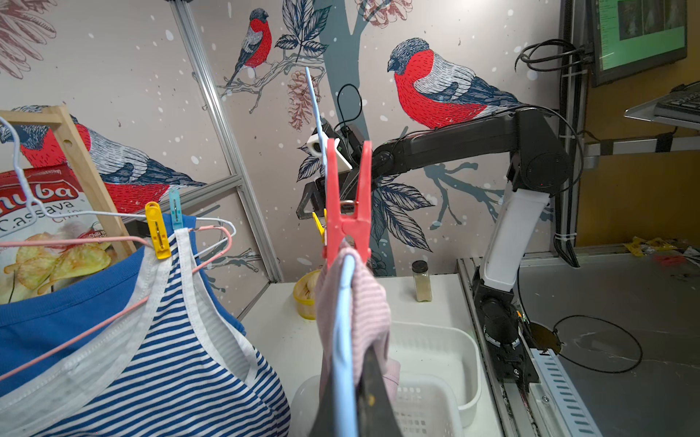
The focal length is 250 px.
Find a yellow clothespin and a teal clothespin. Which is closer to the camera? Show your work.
Yellow clothespin: pixel (154, 217), depth ≈ 25.3 cm
Teal clothespin: pixel (176, 210), depth ≈ 35.4 cm
Compare the depths: 25.3 < 35.4
Closer: yellow clothespin
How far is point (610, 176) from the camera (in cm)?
67.3
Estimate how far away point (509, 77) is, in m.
0.640
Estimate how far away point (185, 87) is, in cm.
76.3
